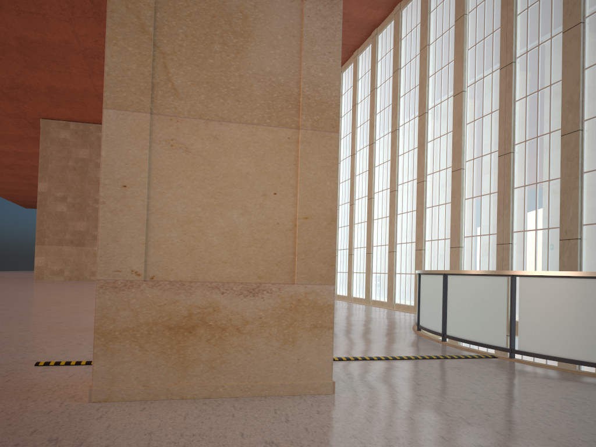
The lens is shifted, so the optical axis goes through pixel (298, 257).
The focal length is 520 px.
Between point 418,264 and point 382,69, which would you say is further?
point 382,69

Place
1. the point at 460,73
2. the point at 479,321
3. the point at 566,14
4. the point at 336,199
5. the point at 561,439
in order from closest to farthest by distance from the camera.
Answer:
the point at 561,439
the point at 336,199
the point at 479,321
the point at 566,14
the point at 460,73

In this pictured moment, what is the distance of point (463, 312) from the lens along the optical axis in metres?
11.7

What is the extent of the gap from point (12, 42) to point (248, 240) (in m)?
38.8

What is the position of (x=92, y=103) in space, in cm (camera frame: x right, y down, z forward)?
(-1993, -1486, 4990)

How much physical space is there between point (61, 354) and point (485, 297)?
335 inches

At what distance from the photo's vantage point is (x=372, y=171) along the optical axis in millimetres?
32715

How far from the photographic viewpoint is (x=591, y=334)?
890 centimetres

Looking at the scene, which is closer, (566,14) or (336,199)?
(336,199)

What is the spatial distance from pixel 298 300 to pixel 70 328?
8.76 m

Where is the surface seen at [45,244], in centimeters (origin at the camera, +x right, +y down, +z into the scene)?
(-2720, -141, 5539)

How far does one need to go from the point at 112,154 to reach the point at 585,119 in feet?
51.5

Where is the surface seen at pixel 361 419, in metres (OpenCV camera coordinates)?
(0.70, 1.80, 5.70)

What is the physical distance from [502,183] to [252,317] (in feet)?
54.0

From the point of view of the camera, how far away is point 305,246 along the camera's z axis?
6.85m

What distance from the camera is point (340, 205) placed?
3852 centimetres

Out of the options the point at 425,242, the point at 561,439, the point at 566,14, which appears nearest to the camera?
the point at 561,439

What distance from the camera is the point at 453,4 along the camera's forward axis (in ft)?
79.9

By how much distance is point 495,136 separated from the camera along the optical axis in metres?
21.0

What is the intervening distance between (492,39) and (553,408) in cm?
1906

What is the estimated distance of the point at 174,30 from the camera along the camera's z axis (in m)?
6.49

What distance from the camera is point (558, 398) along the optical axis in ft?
23.0

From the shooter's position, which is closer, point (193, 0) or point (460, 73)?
point (193, 0)
